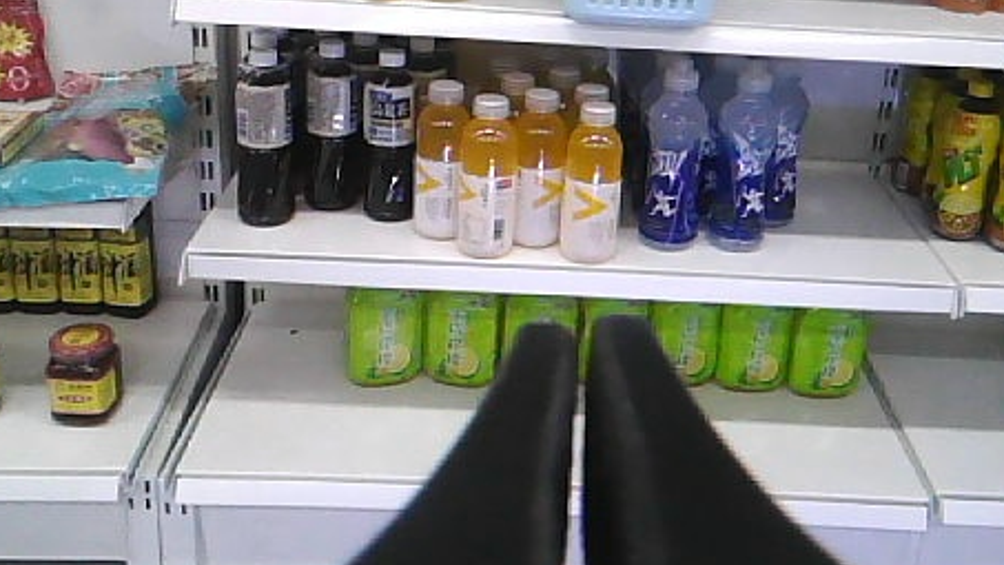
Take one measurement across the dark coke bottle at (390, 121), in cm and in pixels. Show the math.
Real size: about 20.8 cm
Opposite edges: (390, 49), (390, 220)
Size in pixels = 220 - 49 = 171 px
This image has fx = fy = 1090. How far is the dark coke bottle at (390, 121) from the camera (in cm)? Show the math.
Depth = focal length * real size / size in pixels = 1090 * 20.8 / 171 = 132.6 cm
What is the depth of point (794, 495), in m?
1.241
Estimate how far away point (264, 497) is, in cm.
126.9
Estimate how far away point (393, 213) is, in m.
1.326
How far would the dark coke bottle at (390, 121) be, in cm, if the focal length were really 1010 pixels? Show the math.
Depth = focal length * real size / size in pixels = 1010 * 20.8 / 171 = 122.9 cm
